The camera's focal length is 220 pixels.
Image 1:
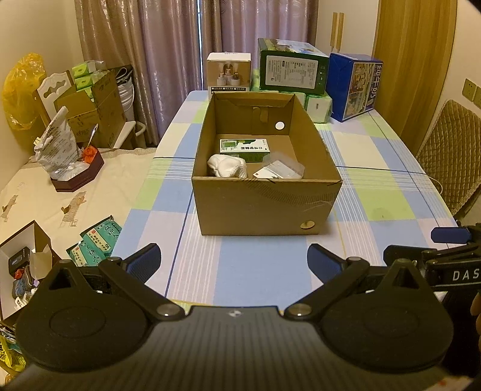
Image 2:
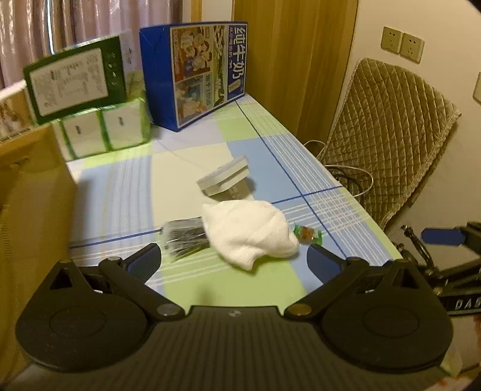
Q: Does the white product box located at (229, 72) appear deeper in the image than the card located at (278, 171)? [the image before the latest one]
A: yes
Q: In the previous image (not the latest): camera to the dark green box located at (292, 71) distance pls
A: I'd estimate 22.5 inches.
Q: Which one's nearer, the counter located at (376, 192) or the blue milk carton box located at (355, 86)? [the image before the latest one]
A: The counter is in front.
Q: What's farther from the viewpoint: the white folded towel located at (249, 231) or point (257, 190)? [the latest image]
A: Point (257, 190) is the farther one.
